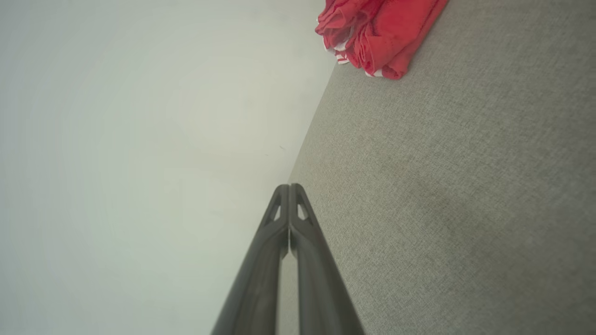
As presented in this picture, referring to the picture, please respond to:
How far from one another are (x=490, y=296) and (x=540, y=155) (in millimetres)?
79

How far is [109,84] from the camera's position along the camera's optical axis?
1.661 ft

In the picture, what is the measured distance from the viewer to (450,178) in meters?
0.16

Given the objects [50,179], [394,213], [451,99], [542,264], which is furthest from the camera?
[50,179]

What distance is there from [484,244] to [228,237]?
28.12 inches

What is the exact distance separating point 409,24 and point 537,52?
4.39 inches

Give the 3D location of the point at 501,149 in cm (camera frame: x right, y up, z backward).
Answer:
(12.0, 2.1, -13.2)

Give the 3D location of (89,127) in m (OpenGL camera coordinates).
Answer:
(-0.516, 0.141, -0.545)

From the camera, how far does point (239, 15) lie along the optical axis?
0.47m

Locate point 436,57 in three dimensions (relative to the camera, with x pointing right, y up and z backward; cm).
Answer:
(11.9, 11.0, -19.4)

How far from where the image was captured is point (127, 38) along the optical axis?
470mm

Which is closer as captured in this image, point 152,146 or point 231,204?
point 152,146

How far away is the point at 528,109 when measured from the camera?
12.3 cm

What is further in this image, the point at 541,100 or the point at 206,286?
the point at 206,286

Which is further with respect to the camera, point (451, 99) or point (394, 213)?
point (394, 213)

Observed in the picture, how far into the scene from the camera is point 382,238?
0.21m

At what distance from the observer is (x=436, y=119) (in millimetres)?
180

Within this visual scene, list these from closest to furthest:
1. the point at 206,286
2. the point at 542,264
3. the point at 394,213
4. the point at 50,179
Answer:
the point at 542,264
the point at 394,213
the point at 50,179
the point at 206,286

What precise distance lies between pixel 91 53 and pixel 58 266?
2.083 ft

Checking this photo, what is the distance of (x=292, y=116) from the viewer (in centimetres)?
58.7

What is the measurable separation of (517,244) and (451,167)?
0.06 metres

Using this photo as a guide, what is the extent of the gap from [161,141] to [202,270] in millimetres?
469

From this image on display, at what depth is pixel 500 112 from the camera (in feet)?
0.45
